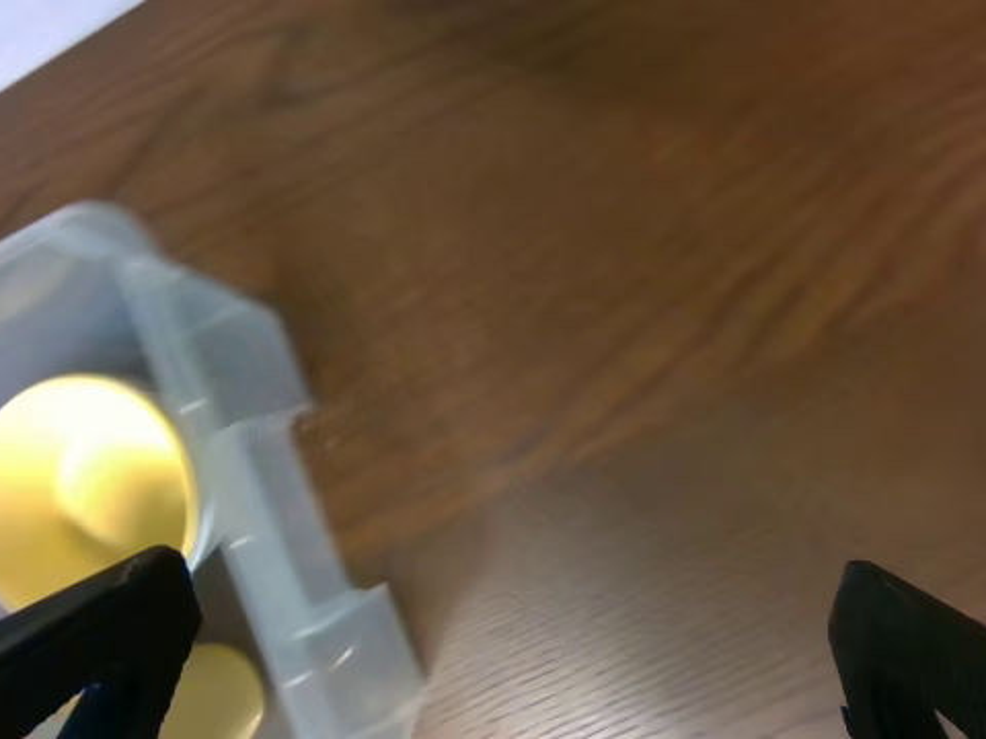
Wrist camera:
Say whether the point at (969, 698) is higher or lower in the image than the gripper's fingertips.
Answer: lower
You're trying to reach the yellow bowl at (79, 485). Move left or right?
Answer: left
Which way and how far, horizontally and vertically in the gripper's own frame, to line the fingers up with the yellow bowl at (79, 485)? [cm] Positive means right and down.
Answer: [-22.7, 13.2]
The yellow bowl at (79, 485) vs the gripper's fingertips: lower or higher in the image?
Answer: higher
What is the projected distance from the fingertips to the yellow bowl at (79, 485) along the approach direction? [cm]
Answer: 22.0
